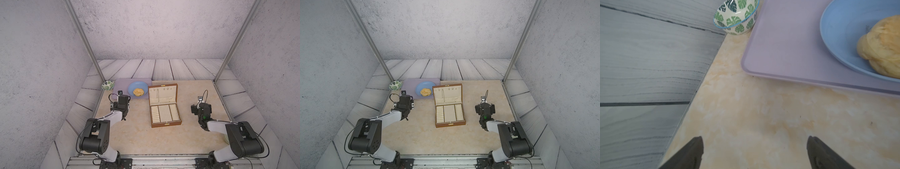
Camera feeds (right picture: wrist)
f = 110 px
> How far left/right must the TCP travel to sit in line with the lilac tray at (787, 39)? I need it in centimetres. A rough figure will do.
Maybe 8 centimetres to the right.
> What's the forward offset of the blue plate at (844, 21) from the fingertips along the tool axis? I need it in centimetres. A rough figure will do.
17 centimetres forward.
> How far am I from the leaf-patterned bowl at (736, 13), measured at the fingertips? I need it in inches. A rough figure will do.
Around 13 inches, I'd say.
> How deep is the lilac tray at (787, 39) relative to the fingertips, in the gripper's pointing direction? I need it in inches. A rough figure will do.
7 inches or so.
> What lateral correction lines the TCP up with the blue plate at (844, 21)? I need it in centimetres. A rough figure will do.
My estimate is 17 centimetres to the right.
